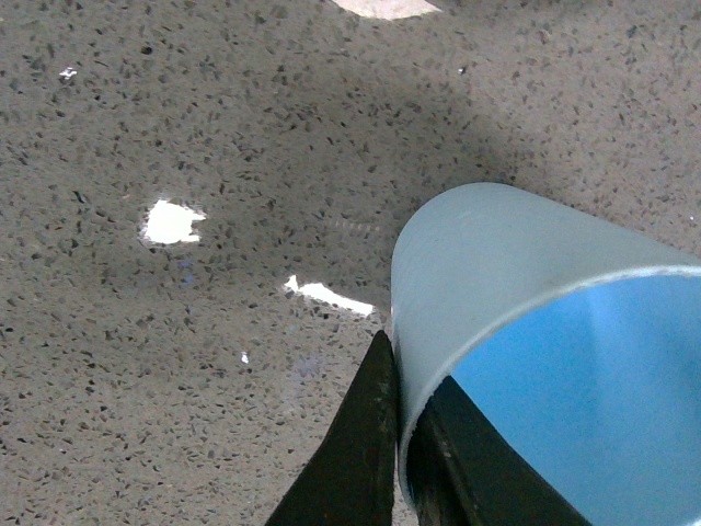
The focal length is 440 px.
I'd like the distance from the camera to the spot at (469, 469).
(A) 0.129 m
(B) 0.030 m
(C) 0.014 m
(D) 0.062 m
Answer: D
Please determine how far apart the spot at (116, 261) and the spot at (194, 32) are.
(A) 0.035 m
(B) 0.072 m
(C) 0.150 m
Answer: B
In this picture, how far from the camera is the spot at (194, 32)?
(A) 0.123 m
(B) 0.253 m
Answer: A
